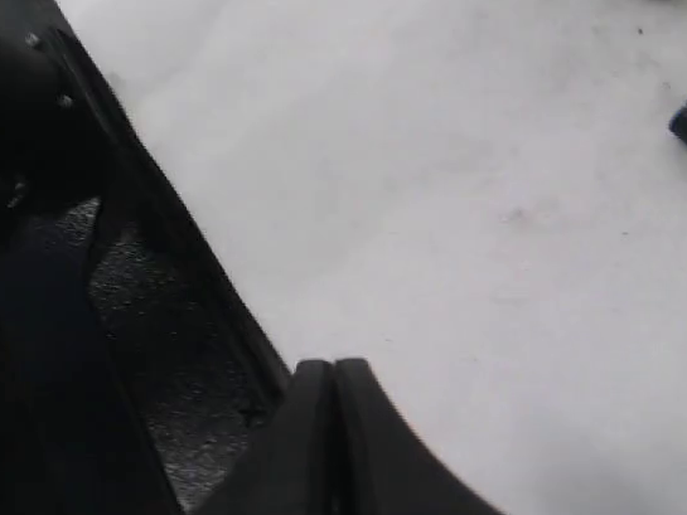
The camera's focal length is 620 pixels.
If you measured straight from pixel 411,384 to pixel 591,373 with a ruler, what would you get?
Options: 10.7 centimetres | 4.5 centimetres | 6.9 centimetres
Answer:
6.9 centimetres
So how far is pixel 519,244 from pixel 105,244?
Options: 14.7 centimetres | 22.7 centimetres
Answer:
22.7 centimetres
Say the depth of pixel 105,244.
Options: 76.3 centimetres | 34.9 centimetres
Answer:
34.9 centimetres
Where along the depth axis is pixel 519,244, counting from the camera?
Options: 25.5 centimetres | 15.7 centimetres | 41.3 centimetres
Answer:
25.5 centimetres
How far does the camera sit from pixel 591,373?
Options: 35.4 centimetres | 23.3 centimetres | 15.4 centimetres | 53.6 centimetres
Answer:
23.3 centimetres
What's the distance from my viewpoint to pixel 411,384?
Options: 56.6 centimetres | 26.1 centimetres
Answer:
26.1 centimetres
